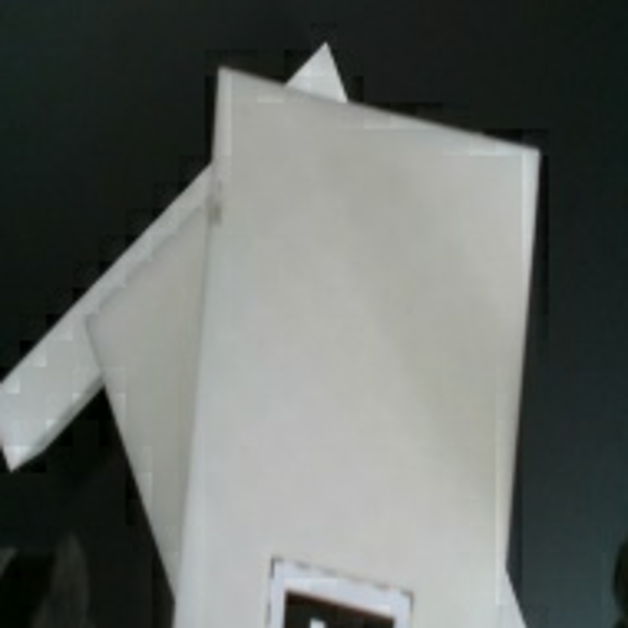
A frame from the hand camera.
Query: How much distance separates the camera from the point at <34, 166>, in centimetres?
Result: 25.2 centimetres
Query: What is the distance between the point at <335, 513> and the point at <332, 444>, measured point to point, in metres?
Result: 0.007 metres
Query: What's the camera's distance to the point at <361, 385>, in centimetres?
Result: 9.6 centimetres
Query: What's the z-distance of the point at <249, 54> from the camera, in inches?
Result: 10.1 inches
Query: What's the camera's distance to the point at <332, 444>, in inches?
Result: 3.8 inches
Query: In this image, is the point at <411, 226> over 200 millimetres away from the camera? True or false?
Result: false
